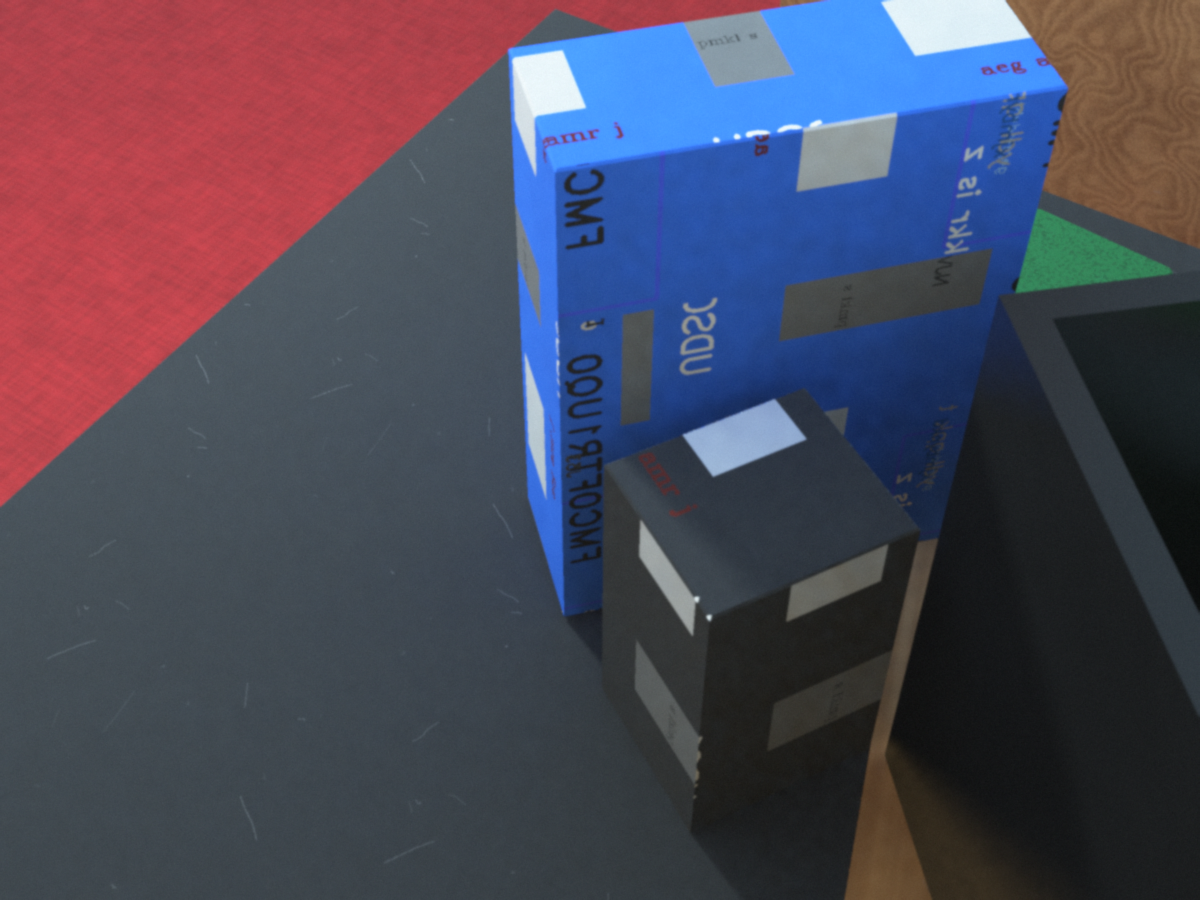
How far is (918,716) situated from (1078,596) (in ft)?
0.504

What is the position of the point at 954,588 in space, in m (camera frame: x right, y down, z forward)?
(0.102, 0.040, 0.490)

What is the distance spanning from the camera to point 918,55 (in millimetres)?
505

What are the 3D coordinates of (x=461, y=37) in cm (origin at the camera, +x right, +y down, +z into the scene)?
(-15.7, -46.8, 192.8)

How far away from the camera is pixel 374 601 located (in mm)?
634

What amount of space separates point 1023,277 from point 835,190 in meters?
0.237

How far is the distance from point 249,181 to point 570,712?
4.154ft

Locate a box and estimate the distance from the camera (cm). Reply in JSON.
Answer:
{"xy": [750, 603], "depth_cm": 48.3}

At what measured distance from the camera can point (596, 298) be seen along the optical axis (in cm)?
51.0

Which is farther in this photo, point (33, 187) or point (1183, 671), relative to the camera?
point (33, 187)

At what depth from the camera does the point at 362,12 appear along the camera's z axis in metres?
1.959

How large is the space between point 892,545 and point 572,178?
0.142 meters

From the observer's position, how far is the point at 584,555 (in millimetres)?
604

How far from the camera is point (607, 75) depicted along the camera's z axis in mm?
498

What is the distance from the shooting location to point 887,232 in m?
0.521

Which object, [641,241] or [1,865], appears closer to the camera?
[641,241]

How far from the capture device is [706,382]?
1.810 feet

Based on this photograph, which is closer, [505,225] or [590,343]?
[590,343]
